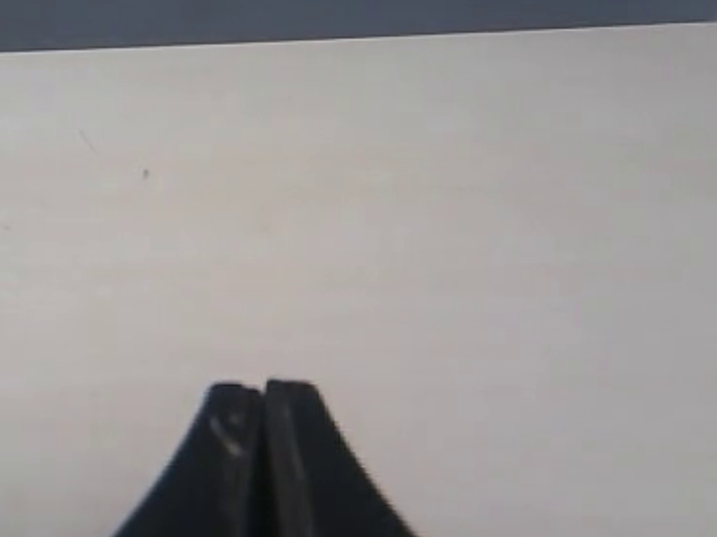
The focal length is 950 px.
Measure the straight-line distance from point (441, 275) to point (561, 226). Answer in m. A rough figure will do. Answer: 0.07 meters.
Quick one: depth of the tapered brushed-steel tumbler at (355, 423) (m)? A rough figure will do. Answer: Not found.
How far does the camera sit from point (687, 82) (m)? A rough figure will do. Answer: 0.57 meters.
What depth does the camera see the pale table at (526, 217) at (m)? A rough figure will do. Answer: 0.45 meters.
